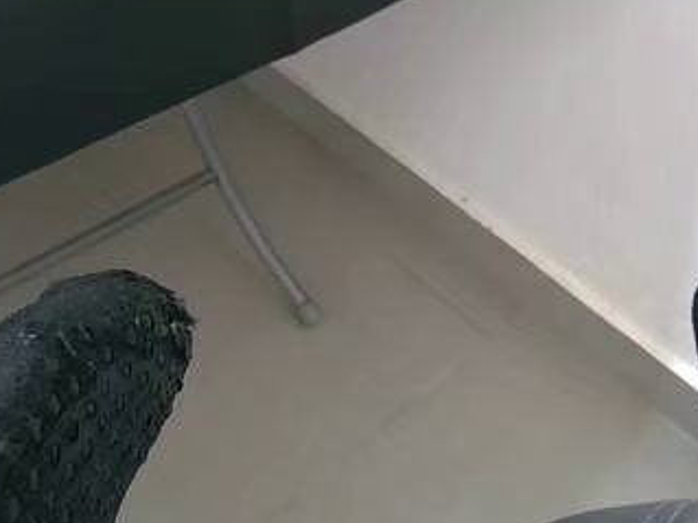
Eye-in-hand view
Depth comparison between pixel (548, 287) and pixel (149, 342): which is farther? Reply in plain English.
Answer: Pixel (548, 287) is more distant.
i need the depth for pixel (9, 29)
Reply in plain English.
Answer: The camera is 30.4 centimeters from pixel (9, 29).
Can you tell how far pixel (467, 217) is from the camera? Reply in plain English.
Answer: I'd estimate 120.2 centimeters.
Which is closer to where the photo was taken from, pixel (92, 285) or pixel (605, 344)? Reply in plain English.
Answer: Pixel (92, 285).
Give me the depth of pixel (534, 279). Reply in plain English.
Answer: 116.0 centimeters, roughly.
distance pixel (548, 287) and pixel (467, 217)
Reply in plain English.
Answer: Just about 14.5 centimeters.
How far is pixel (149, 342) to pixel (92, 285)? Reply in plain English.
Answer: 0.9 centimeters
